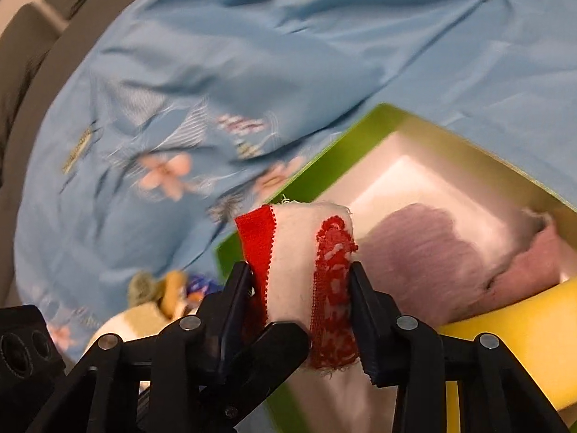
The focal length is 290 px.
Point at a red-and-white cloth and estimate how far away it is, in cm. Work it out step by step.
Position in the image: (298, 247)
Edge pixels: (257, 296), (346, 277)
Size in the image = sqrt((346 - 257)^2 + (296 - 277)^2) = 91 px
True size: about 3.7 cm
Depth = focal length * true size / size in the image = 290 * 3.7 / 91 = 11.8 cm
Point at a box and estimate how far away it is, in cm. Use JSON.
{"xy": [395, 160], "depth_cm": 27.2}
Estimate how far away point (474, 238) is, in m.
0.188
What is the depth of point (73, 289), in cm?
44.8
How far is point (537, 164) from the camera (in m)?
0.173
